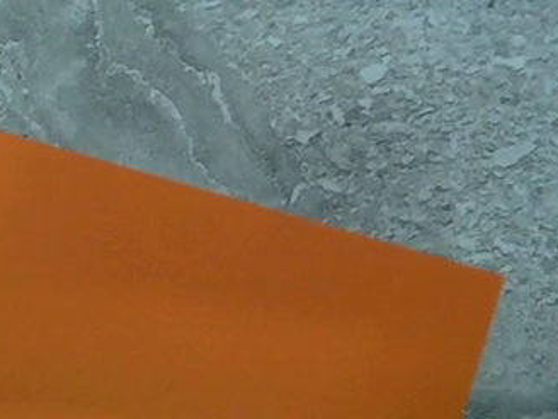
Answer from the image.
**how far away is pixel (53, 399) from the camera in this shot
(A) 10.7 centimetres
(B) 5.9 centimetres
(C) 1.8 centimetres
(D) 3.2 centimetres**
A

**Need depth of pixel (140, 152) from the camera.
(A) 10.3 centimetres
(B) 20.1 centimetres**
A

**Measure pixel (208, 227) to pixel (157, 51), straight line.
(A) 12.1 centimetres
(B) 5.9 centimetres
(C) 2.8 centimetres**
C

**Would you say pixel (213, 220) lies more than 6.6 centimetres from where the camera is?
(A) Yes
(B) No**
A

